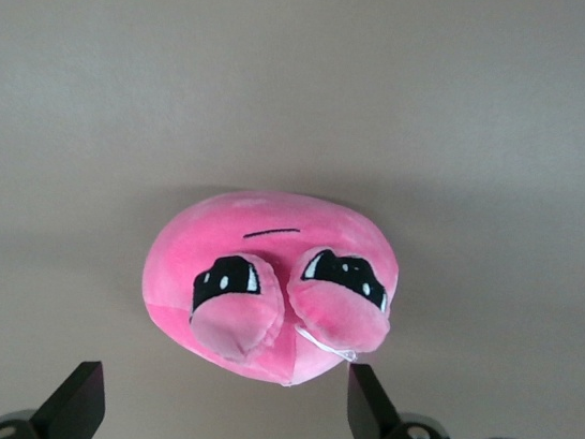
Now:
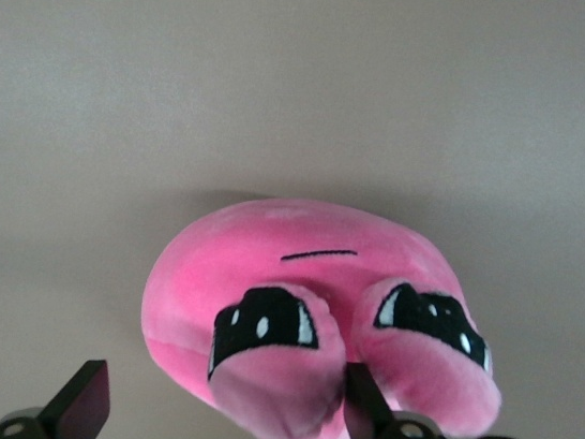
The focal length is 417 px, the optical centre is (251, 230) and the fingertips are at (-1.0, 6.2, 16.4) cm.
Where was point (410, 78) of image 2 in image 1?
[357, 86]
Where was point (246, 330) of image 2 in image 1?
[213, 285]
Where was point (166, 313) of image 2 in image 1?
[161, 283]
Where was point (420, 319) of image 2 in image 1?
[334, 273]
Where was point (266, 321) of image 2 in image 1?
[226, 278]
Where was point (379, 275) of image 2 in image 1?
[311, 244]
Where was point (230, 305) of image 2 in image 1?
[204, 270]
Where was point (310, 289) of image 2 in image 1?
[260, 256]
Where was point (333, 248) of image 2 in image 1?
[282, 227]
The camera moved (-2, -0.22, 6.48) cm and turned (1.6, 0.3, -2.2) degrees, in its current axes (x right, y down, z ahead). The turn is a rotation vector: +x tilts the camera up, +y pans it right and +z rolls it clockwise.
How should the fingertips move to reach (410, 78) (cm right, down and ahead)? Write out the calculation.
In image 1: (357, 86)
Lens distortion: small
With the camera's turn undone = (357, 86) rotated by (-1.6, -0.3, 2.2) degrees = (359, 103)
Disparity in x = 359 − 410 = -51 px
Pixels from centre = 359 − 251 = 108 px
Depth = (focal length × move right − pixels from centre × move ahead) ÷ disparity = (417 × (-2) − 108 × 6.48) ÷ (-51) = (-834 − 699.84) ÷ (-51) = -1533.84 ÷ (-51) = 30.1 cm
Right of the camera = (x − centre x) × depth ÷ focal length = (410 − 251) × 30.1 ÷ 417 = 11.5 cm
Down from the camera = (y − centre y) × depth ÷ focal length = (78 − 230) × 30.1 ÷ 417 = -11.0 cm
From the fingertips = (right, down, depth) − fingertips = (11.5, -11.0, 30.1) − (-1.0, 6.2, 16.4) = (12.5, -17.2, 13.7) cm
Would closing now pinch that exact spot? no
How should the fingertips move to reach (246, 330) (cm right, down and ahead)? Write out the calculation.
In image 1: (213, 285)
Lens distortion: small
With the camera's turn undone = (213, 285) rotated by (-1.6, -0.3, 2.2) degrees = (208, 295)
Disparity in x = 208 − 246 = -38 px
Pixels from centre = 208 − 251 = -43 px
Depth = (focal length × move right − pixels from centre × move ahead) ÷ disparity = (417 × (-2) − (-43) × 6.48) ÷ (-38) = (-834 − (-278.64)) ÷ (-38) = -555.36 ÷ (-38) = 14.6 cm
Right of the camera = (x − centre x) × depth ÷ focal length = (246 − 251) × 14.6 ÷ 417 = -0.2 cm
Down from the camera = (y − centre y) × depth ÷ focal length = (330 − 230) × 14.6 ÷ 417 = 3.5 cm
From the fingertips = (right, down, depth) − fingertips = (-0.2, 3.5, 14.6) − (-1.0, 6.2, 16.4) = (0.8, -2.7, -1.8) cm
Would closing now pinch that exact spot? no
